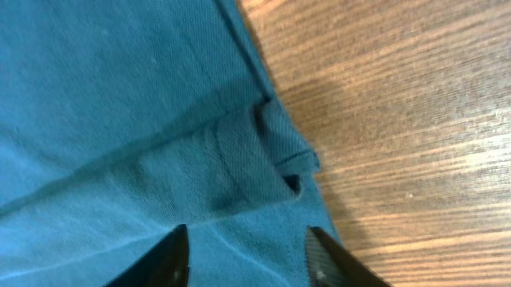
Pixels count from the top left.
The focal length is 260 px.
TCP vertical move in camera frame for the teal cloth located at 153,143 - up
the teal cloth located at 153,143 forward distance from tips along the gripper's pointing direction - 2.1 in
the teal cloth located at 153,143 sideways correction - left 2.1 in
